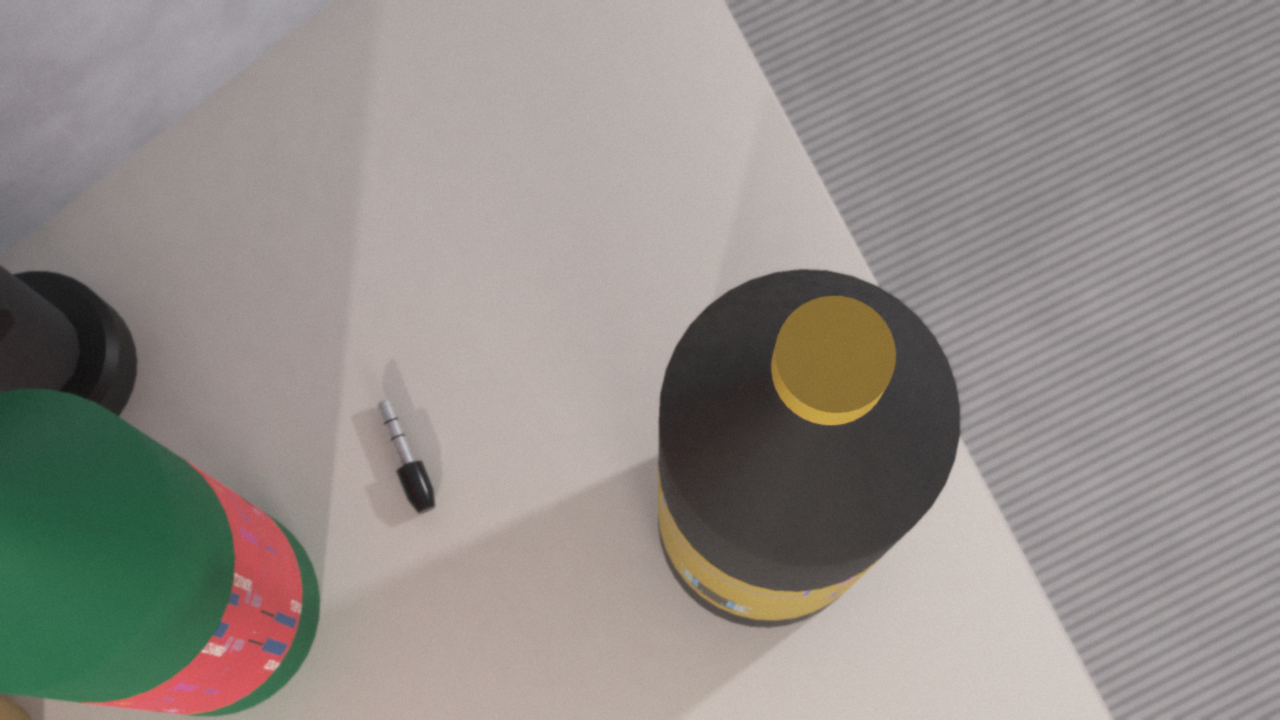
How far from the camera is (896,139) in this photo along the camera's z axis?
1635 millimetres

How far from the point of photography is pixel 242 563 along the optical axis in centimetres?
60.7

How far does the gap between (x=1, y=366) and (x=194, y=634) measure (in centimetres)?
16.9

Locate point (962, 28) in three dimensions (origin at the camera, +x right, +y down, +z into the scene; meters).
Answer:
(0.296, -0.304, 1.658)

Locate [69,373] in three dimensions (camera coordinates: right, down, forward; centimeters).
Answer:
(-23.0, 0.5, 73.1)

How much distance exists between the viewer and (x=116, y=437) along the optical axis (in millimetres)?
519

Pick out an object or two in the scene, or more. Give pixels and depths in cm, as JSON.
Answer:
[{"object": "bottle", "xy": [798, 442], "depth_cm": 47.6}]

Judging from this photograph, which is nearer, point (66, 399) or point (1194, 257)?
point (66, 399)

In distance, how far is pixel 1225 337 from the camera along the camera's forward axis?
159.2 centimetres

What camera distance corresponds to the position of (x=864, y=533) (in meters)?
0.51

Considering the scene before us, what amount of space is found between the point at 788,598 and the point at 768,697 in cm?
13.4

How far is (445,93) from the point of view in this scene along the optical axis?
797mm

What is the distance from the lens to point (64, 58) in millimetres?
691

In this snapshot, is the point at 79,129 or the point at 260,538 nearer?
the point at 260,538

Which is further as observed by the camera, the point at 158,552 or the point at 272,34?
the point at 272,34

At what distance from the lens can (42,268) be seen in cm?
78.0

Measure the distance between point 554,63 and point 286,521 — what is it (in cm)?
23.1

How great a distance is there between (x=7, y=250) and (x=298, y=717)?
239 mm
